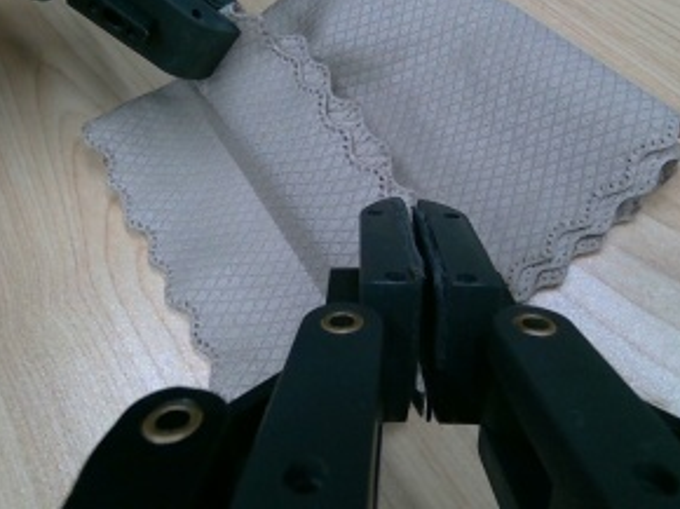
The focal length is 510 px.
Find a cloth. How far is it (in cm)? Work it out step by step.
Pixel: (395, 90)
Edges: (158, 264), (581, 52)
Apparent span = √((581 − 158)² + (264 − 52)²) = 473 px
Real span ≈ 13.0 cm
Depth = focal length × real span ÷ apparent span = 510 × 13.0 ÷ 473 = 14.0 cm
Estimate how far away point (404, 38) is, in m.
0.151
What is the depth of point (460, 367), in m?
0.074
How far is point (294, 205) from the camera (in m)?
0.124
